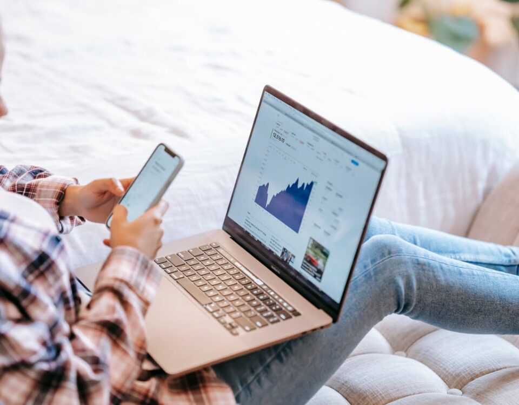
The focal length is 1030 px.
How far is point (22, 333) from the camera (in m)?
1.20
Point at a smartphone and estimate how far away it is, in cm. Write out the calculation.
Position in the image: (151, 182)
Opposite edges: (108, 228), (173, 152)
Size in the image = √((173 - 108)² + (228 - 152)²) = 100 px
True size ≈ 14.0 cm
Depth = focal length × true size / size in the image = 1030 × 14.0 / 100 = 144.2 cm
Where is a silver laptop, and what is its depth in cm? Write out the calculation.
Position in the image: (266, 243)
Opposite edges: (169, 373), (351, 135)
Size in the image = √((351 - 169)² + (373 - 135)²) = 300 px
True size ≈ 42.6 cm
Depth = focal length × true size / size in the image = 1030 × 42.6 / 300 = 146.3 cm
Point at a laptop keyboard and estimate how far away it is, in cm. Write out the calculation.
Position in the image: (226, 288)
Opposite edges: (168, 255), (286, 319)
Size in the image = √((286 - 168)² + (319 - 255)²) = 134 px
True size ≈ 19.3 cm
Depth = focal length × true size / size in the image = 1030 × 19.3 / 134 = 148.4 cm
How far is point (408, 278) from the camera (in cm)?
153.9
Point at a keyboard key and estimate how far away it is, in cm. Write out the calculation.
Position in the image: (194, 291)
Opposite edges: (171, 273), (210, 303)
Size in the image = √((210 - 171)² + (303 - 273)²) = 49 px
True size ≈ 7.0 cm
Depth = focal length × true size / size in the image = 1030 × 7.0 / 49 = 147.1 cm
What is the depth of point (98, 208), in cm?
157.9
